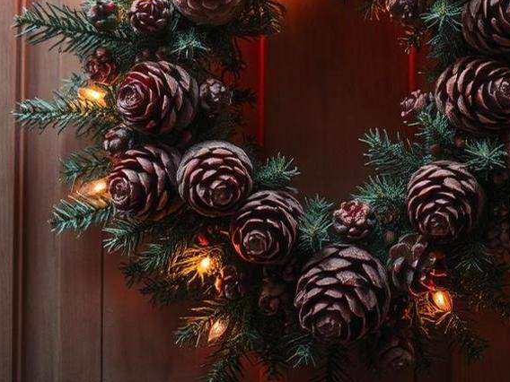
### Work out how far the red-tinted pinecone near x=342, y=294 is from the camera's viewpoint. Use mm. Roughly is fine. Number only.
715

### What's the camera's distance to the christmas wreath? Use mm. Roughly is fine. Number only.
731

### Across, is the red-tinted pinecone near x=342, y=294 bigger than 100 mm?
Nope

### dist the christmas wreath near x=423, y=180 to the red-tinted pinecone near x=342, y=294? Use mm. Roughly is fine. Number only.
119

